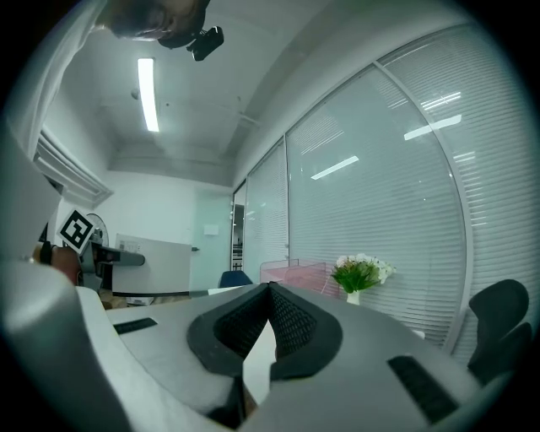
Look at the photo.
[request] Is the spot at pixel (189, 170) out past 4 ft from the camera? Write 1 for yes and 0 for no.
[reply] 1
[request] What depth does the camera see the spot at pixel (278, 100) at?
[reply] 5.3 ft.
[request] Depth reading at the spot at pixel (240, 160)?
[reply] 9.2 ft.
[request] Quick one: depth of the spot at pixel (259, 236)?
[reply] 5.0 ft.
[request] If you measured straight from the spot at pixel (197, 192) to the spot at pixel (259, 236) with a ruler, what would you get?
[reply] 6.4 ft.
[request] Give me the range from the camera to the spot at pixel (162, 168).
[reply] 7.7 ft.
